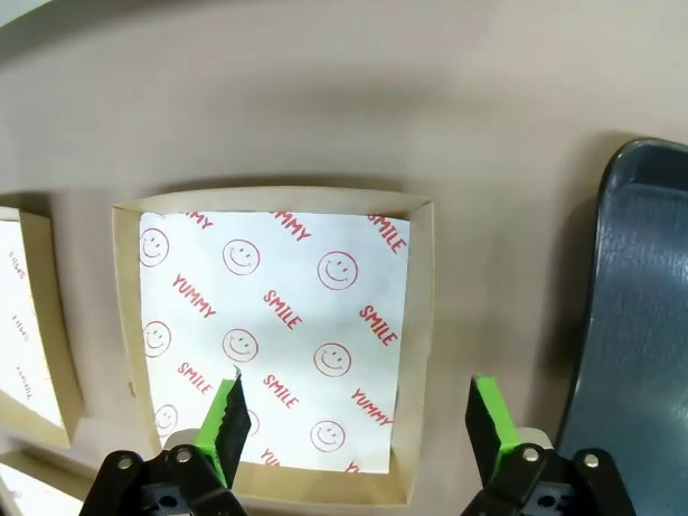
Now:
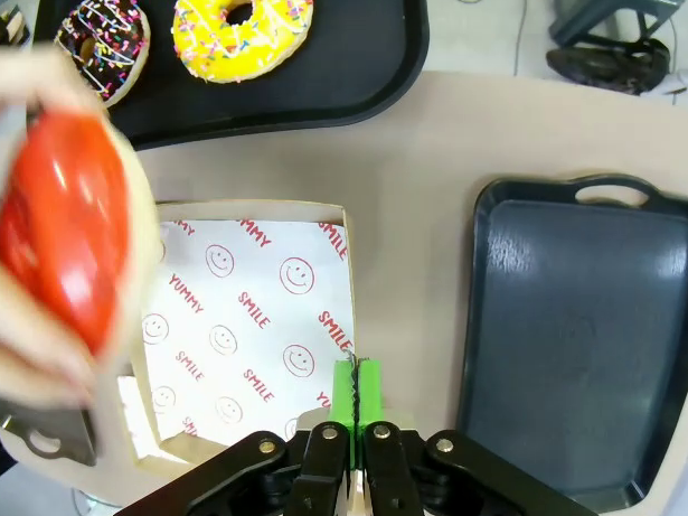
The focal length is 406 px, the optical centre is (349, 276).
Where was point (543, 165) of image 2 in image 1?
[681, 124]
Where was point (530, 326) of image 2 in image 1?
[644, 405]
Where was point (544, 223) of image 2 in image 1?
[684, 229]
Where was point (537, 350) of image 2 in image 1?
[644, 440]
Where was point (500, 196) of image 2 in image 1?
[630, 173]
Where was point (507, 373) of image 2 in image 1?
hidden
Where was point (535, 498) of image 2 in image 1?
on the gripper
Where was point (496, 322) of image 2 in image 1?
[595, 406]
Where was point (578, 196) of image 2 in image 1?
out of view
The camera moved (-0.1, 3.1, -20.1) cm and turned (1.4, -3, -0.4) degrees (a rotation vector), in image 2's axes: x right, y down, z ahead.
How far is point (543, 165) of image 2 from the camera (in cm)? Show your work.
Same point in image 1: (681, 124)
Lens distortion: too large to triangulate
Depth by eye ≈ 34.4 cm
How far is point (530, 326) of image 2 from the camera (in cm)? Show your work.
Same point in image 1: (644, 405)
Lens distortion: too large to triangulate
Depth by eye ≈ 37.1 cm
